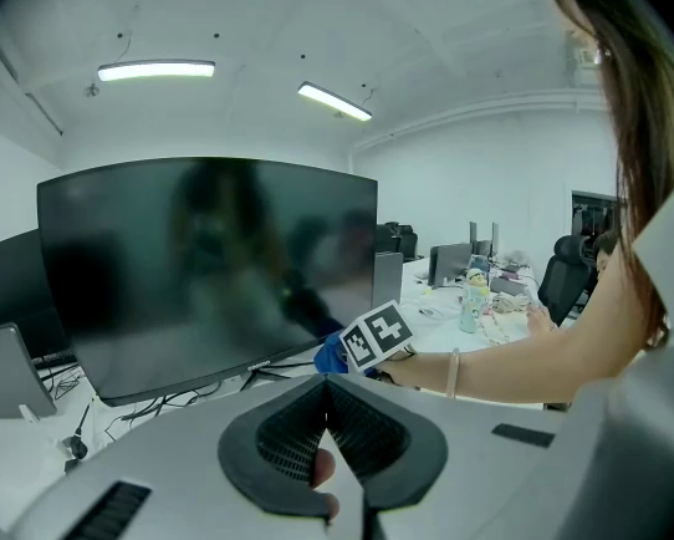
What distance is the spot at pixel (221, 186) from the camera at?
22.8 cm

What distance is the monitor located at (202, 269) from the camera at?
22.9 cm

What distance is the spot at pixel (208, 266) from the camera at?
23.5 cm

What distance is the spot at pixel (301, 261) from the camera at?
33.2 cm

